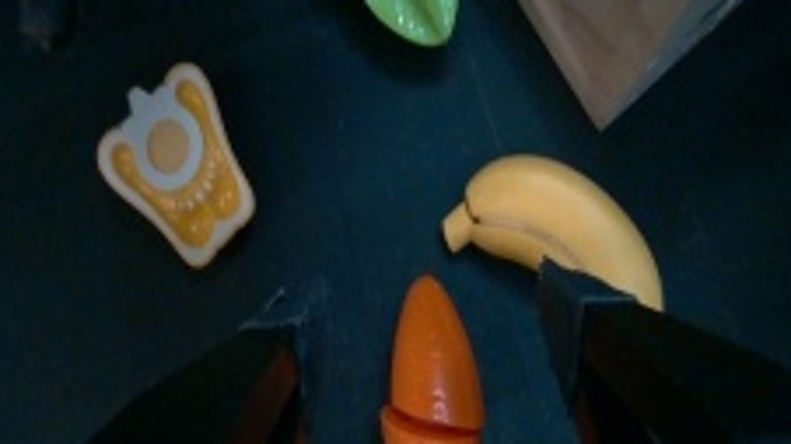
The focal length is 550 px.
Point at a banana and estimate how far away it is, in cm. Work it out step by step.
Pixel: (523, 208)
Edge pixels: (466, 194), (644, 246)
Apparent size = √((644 - 466)² + (246 - 194)²) = 185 px
Real size ≈ 6.6 cm
Depth = focal length · real size / apparent size = 550 · 6.6 / 185 = 19.6 cm
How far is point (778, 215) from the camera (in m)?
0.229
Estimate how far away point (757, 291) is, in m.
0.222
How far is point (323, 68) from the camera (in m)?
0.239
